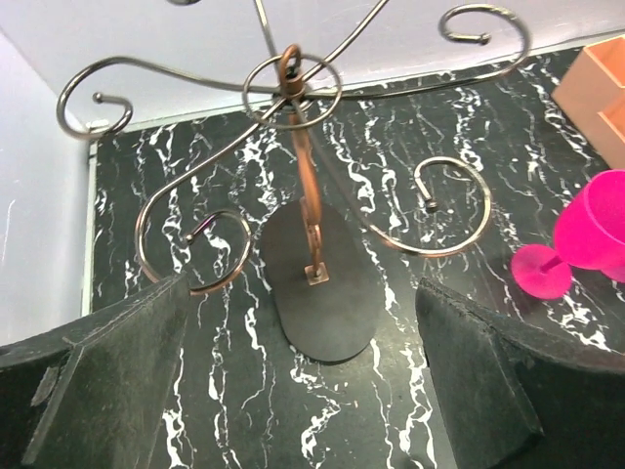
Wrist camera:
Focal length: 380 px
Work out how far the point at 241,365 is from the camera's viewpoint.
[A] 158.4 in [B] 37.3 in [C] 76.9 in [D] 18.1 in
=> [D] 18.1 in
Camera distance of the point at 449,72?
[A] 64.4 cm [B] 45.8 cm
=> [A] 64.4 cm
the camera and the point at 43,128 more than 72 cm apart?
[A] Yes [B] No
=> [B] No
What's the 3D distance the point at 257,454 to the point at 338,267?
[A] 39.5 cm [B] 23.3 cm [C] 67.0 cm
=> [B] 23.3 cm
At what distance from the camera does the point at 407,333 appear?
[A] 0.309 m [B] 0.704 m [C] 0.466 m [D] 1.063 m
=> [C] 0.466 m
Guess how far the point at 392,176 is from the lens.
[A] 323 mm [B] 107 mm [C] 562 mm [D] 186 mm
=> [C] 562 mm
